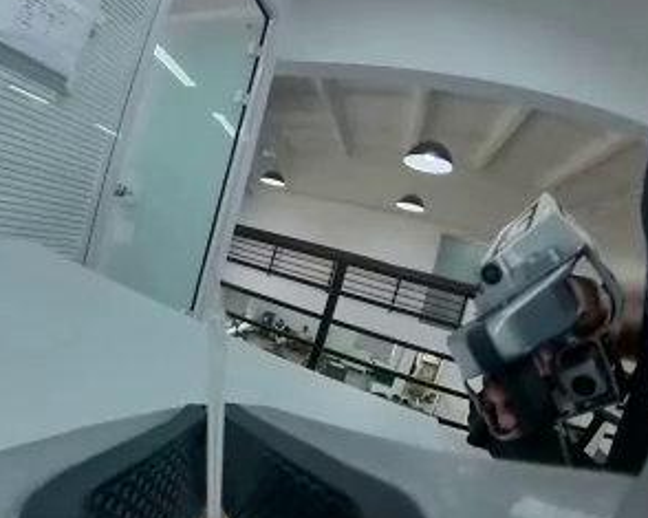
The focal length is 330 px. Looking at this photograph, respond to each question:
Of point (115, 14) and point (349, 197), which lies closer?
point (115, 14)

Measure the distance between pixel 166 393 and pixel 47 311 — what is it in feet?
0.786

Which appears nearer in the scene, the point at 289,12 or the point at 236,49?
the point at 236,49

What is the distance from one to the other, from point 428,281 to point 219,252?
1.260 m

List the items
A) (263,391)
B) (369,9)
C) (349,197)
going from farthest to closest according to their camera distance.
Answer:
(349,197) → (369,9) → (263,391)

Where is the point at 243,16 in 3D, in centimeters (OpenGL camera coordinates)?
(-39.5, 145.0, -167.1)

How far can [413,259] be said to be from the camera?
6.096 meters

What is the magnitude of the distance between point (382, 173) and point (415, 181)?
0.649m

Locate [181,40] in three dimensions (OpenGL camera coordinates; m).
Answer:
(-0.585, 0.999, -1.230)

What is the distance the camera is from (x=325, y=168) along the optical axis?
239.01 inches

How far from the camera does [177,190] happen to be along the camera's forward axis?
1.523 m

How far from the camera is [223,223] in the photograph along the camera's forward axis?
6.330 feet

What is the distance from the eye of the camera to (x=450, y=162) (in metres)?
3.372

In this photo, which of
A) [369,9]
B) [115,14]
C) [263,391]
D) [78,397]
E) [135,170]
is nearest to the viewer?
[78,397]

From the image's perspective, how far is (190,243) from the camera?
1.769m

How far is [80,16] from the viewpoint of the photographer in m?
0.653

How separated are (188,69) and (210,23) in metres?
0.318

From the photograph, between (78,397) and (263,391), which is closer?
(78,397)

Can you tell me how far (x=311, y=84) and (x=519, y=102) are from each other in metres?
3.248

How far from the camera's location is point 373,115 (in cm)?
522.6

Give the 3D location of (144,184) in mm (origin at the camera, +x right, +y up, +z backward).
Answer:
(-763, 330, -1269)

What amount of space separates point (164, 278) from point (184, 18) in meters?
1.316

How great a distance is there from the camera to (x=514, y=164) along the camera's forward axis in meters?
6.022
